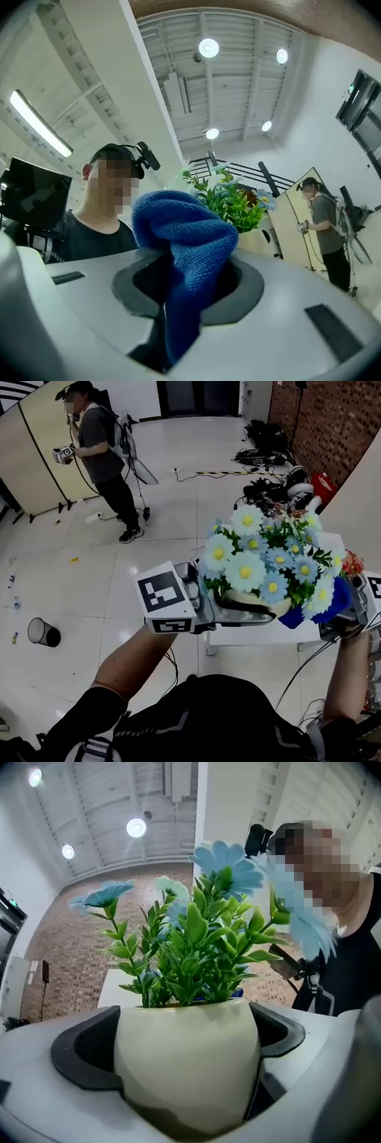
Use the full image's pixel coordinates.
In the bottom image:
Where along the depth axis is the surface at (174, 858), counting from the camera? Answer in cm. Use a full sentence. The surface at (174, 858) has a depth from the camera of 343.4 cm.
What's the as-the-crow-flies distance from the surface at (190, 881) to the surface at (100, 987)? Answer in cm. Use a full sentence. Between the surface at (190, 881) and the surface at (100, 987), the distance is 314.7 cm.
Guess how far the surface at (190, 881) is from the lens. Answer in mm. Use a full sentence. From the lens, the surface at (190, 881) is about 2739 mm away.
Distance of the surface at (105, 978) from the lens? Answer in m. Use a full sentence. The camera is separated from the surface at (105, 978) by 1.438 m.
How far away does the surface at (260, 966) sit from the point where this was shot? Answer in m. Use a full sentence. Looking through the camera, the surface at (260, 966) is about 1.752 m away.
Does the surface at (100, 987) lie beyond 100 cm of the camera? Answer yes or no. Yes.
